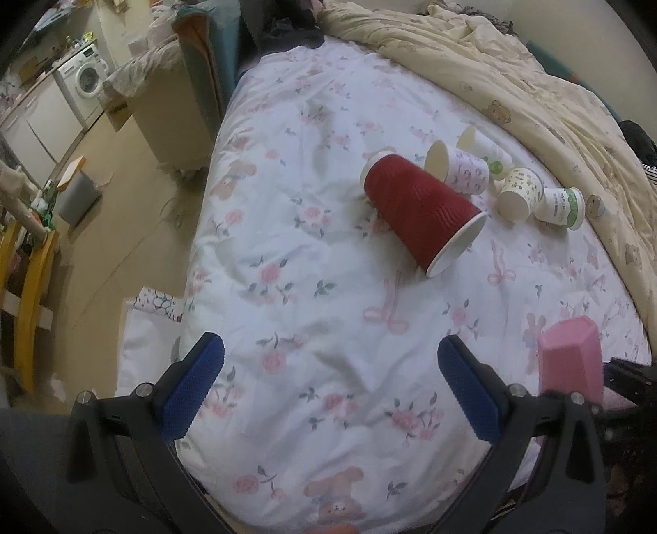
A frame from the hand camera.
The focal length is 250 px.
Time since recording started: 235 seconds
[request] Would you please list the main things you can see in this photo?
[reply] Bed, floral sheet, blanket, paper cups, pink object, washing machine, gripper jaws
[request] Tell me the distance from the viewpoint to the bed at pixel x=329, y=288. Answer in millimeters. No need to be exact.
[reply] Roughly 238 mm.
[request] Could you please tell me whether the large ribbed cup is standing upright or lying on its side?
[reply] Lying on its side
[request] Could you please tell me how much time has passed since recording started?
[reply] It has been 235 seconds since recording started.
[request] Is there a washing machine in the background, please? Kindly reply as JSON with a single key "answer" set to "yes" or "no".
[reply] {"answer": "yes"}
